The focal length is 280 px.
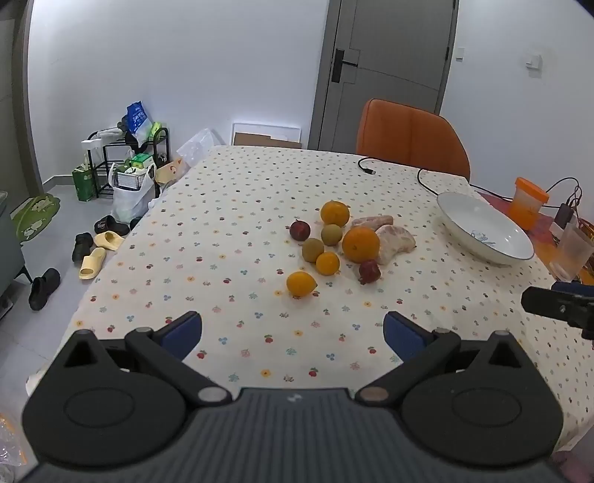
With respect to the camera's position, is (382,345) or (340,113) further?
(340,113)

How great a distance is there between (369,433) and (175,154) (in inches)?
82.59

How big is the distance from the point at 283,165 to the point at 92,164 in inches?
74.89

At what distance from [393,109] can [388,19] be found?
117.0 centimetres

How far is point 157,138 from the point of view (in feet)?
5.250

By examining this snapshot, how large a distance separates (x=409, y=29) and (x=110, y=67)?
210.2 cm

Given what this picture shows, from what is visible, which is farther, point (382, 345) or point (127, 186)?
point (127, 186)

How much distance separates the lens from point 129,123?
4.686 ft

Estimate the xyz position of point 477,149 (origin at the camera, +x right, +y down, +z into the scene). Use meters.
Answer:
(1.020, -0.554, 1.234)

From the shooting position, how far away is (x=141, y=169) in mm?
1471

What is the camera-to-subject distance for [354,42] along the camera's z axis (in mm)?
1367

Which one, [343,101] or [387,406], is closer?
[387,406]

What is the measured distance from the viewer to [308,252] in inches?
11.93

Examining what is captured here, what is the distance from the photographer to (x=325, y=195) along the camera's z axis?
45.8cm

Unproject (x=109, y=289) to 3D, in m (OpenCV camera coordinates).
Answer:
(-0.188, 0.041, 0.234)

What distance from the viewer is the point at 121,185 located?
1.499 m

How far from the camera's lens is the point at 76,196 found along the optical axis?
1.764 metres

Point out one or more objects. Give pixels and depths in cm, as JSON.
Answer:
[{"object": "shelf", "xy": [95, 169], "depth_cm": 167.4}, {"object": "orange chair", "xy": [411, 135], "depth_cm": 82.1}, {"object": "empty white bowl", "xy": [483, 227], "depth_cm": 44.2}]
